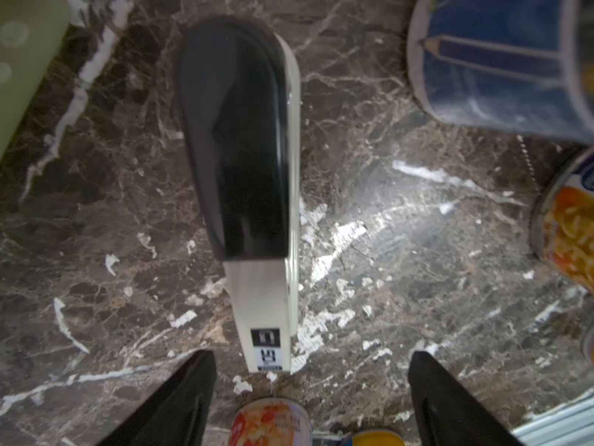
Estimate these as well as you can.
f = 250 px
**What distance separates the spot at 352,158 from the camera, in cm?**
about 12.2 centimeters

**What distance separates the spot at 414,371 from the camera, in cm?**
about 9.3 centimeters

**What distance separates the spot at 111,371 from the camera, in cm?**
about 17.7 centimeters

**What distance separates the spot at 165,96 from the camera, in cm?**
about 11.1 centimeters

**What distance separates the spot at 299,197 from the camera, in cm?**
about 12.9 centimeters

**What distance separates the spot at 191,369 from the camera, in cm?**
about 8.1 centimeters

